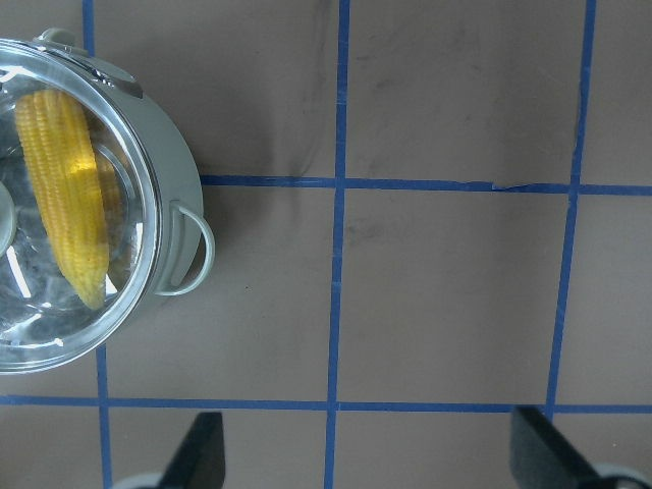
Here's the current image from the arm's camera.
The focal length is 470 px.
The arm's lateral step to align the jaws with the corn at pixel (51, 119) is 23 centimetres to the left.
The lid lies roughly 32 centimetres from the fingertips.
To aim directly at the corn at pixel (51, 119), the end effector must shift, in its own camera frame, up.
The forward distance from the fingertips along the tool axis to the corn at pixel (51, 119) is 22 centimetres.
